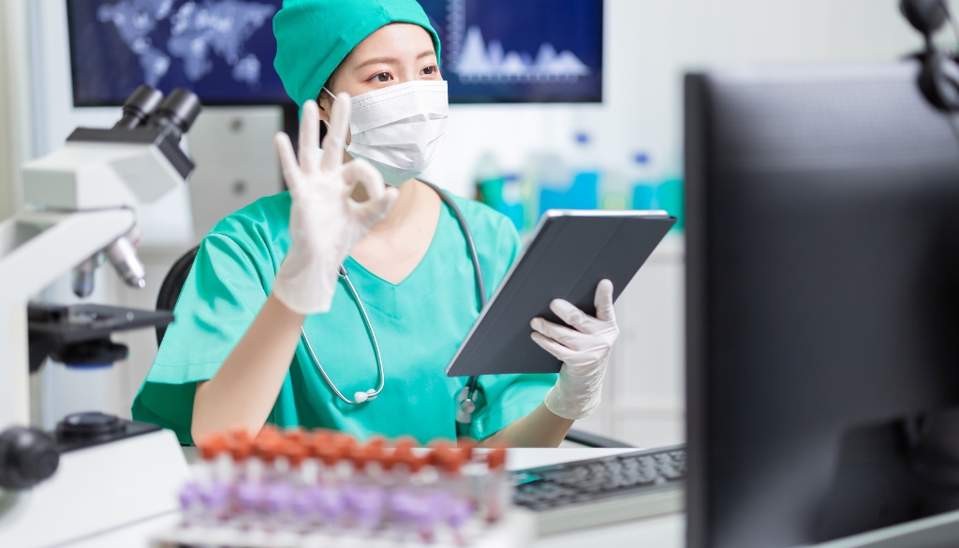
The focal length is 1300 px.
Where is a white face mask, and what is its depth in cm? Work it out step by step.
Position in the image: (399, 127)
Opposite edges: (365, 159), (445, 82)
Size in the image = √((445 - 365)² + (159 - 82)²) = 111 px
True size ≈ 13.8 cm
Depth = focal length × true size / size in the image = 1300 × 13.8 / 111 = 161.6 cm
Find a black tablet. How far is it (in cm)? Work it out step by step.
Position in the image: (557, 276)
Opposite edges: (451, 377), (665, 211)
Size in the image = √((665 - 451)² + (377 - 211)²) = 271 px
True size ≈ 28.8 cm
Depth = focal length × true size / size in the image = 1300 × 28.8 / 271 = 138.2 cm
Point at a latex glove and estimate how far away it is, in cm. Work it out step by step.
Position in the image: (323, 208)
Opposite edges: (310, 312), (341, 93)
Size in the image = √((341 - 310)² + (312 - 93)²) = 221 px
True size ≈ 21.0 cm
Depth = focal length × true size / size in the image = 1300 × 21.0 / 221 = 123.5 cm
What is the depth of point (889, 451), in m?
1.04
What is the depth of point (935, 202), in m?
1.01
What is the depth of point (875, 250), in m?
0.99
